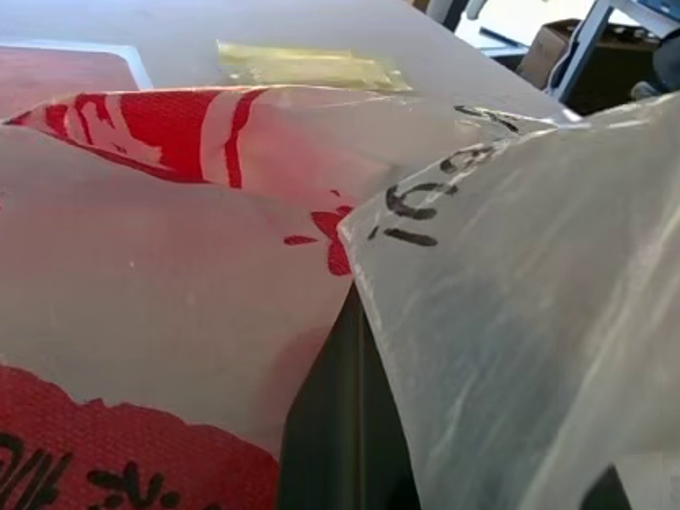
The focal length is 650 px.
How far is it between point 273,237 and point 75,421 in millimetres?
52

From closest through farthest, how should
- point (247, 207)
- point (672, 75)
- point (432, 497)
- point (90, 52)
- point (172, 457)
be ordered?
point (432, 497), point (172, 457), point (247, 207), point (90, 52), point (672, 75)

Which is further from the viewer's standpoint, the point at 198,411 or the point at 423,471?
the point at 198,411

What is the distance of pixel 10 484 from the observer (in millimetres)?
78

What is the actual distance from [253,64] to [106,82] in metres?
0.129

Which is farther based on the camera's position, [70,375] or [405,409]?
[70,375]

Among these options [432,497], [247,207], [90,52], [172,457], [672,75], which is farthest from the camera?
[672,75]

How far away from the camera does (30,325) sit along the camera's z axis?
0.325 ft

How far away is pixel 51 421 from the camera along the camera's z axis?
8.6cm

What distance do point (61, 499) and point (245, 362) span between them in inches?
1.28

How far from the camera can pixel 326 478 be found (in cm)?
6.0

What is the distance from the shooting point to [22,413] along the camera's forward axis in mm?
86

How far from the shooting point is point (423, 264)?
0.260 feet

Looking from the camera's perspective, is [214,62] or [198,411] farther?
[214,62]

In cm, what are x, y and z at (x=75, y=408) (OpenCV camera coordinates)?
(-3.6, 2.1, 8.9)

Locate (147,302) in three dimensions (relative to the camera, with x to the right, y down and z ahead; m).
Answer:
(-0.032, 0.008, 0.109)

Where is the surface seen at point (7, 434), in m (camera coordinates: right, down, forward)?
(-0.042, 0.023, 0.083)

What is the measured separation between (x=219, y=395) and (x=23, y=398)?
0.026m

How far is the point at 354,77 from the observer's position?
0.507 metres

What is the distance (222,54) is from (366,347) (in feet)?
1.473

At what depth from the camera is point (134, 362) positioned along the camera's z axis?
0.098 metres

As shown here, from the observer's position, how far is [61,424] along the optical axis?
0.086m
